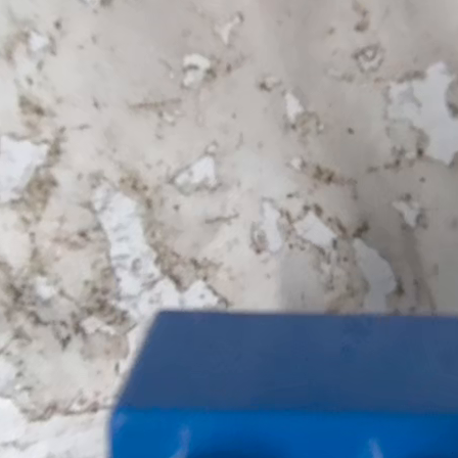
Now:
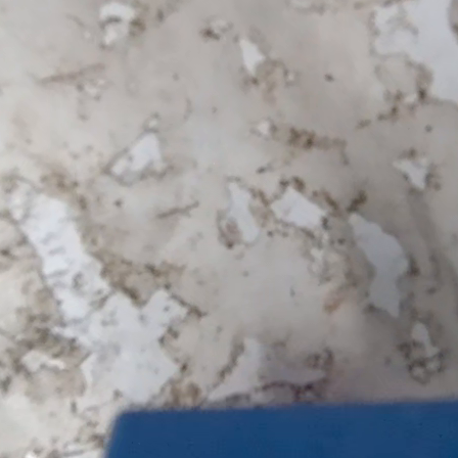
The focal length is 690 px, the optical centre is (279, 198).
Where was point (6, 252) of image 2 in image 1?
[84, 234]
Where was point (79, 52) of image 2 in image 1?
[163, 88]
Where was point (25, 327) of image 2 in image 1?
[88, 297]
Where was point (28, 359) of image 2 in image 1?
[86, 323]
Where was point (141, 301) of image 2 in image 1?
[183, 287]
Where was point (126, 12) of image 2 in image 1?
[203, 63]
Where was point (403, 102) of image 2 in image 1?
[404, 157]
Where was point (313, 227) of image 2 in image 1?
[325, 245]
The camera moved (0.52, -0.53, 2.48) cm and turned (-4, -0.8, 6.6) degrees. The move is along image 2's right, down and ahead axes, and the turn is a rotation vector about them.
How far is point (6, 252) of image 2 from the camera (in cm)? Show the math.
In image 1: (84, 234)
Lens distortion: small
With the camera's turn undone = (84, 234) rotated by (4, 0.8, -6.6) degrees = (97, 207)
Disparity in x = 97 - 6 = 91 px
Pixels from centre = 97 - 279 = -182 px
Depth = (focal length * move right - pixels from centre * move ahead) / disparity = (690 * 0.52 - (-182) * 2.48) / 91 = (358.8 - (-451.36)) / 91 = 810.16 / 91 = 8.9 cm
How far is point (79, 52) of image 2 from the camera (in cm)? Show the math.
In image 1: (163, 88)
Lens distortion: small, but non-square pixels can throw off triangulation
Estimated depth ~ 8.3 cm
